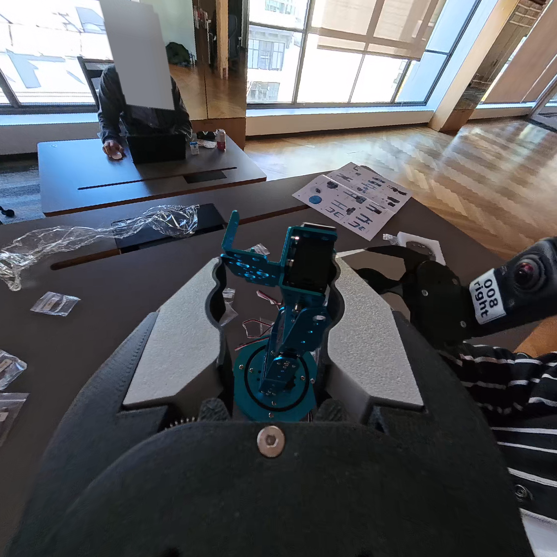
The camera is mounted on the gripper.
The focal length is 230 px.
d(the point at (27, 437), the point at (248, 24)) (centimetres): 329.7
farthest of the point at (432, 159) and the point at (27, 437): point at (432, 159)
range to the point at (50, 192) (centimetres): 117.8
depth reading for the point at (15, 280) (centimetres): 42.0
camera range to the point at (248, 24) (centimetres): 225.3
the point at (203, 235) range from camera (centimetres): 57.8
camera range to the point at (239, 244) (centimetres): 57.9
